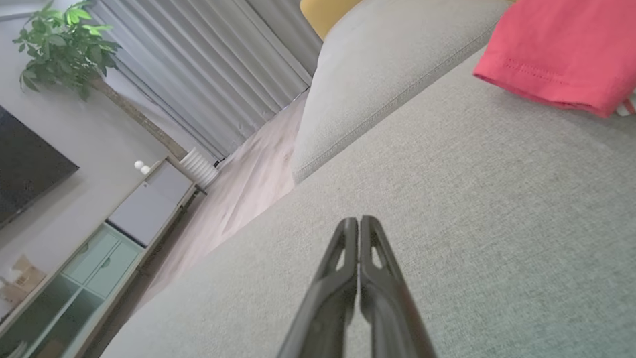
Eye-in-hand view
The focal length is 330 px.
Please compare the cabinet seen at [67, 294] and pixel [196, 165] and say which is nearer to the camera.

the cabinet seen at [67, 294]

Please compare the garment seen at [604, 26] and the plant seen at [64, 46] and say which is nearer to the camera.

the garment

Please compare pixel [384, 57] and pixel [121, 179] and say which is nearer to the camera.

pixel [384, 57]

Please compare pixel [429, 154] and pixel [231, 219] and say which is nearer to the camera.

pixel [429, 154]

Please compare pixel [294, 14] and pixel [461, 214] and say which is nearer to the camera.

pixel [461, 214]

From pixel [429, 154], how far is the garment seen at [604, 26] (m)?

0.14 m

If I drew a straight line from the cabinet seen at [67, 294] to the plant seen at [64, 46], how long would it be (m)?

2.09 m

